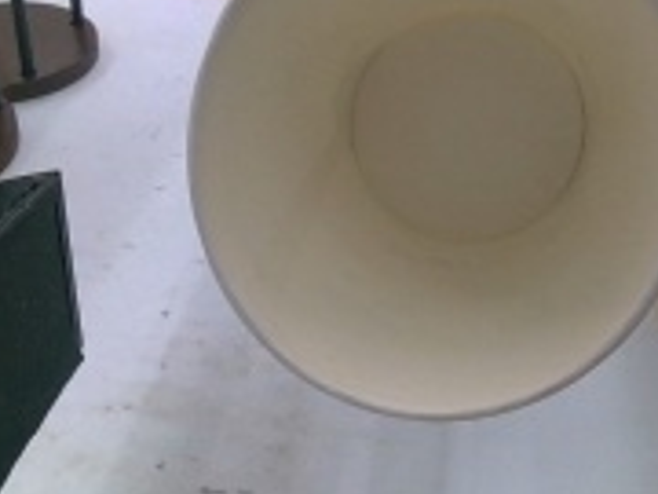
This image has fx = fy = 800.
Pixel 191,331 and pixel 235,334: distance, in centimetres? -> About 1.7 centimetres.
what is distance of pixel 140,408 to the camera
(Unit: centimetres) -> About 27.9 centimetres.
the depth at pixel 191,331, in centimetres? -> About 30.8 centimetres.
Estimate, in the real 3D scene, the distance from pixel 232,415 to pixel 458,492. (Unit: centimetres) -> About 8.0 centimetres.
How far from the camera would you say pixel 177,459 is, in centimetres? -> About 26.4 centimetres.
